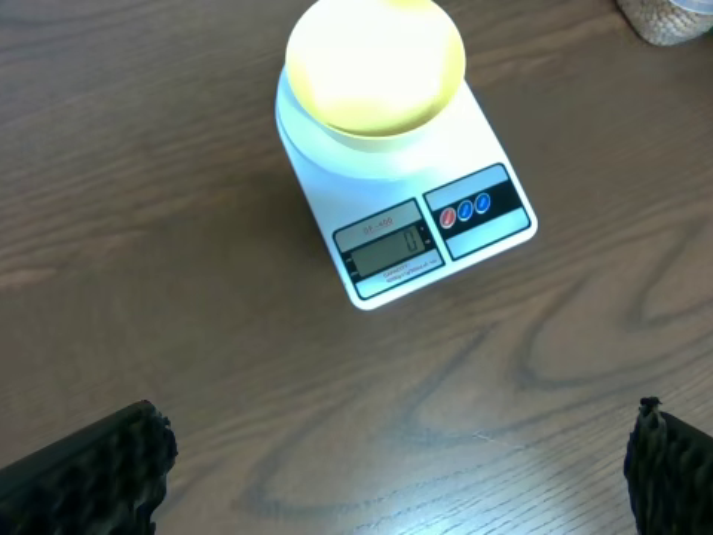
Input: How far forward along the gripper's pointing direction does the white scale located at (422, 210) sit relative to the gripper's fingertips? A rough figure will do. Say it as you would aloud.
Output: two hundred seventy millimetres
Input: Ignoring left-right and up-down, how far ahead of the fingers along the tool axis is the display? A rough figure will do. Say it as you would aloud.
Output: two hundred fifty-three millimetres
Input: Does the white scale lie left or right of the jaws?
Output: right
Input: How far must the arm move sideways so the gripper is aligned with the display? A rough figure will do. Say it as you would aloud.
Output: four millimetres to the left
